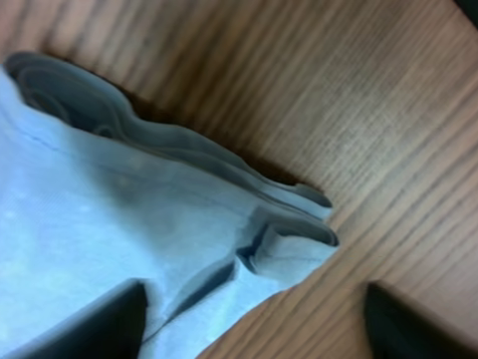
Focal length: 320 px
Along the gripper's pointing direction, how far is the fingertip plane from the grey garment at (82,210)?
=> 0.029 metres
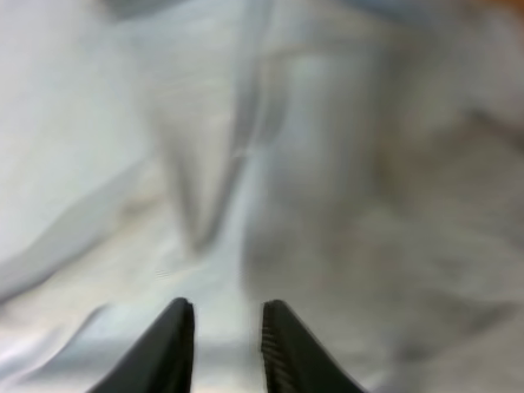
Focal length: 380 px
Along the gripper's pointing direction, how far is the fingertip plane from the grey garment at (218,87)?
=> 0.051 metres
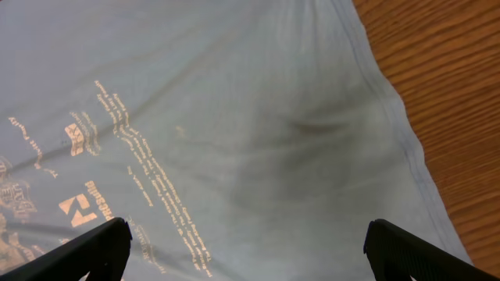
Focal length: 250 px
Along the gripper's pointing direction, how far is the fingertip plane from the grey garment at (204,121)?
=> 0.178 metres
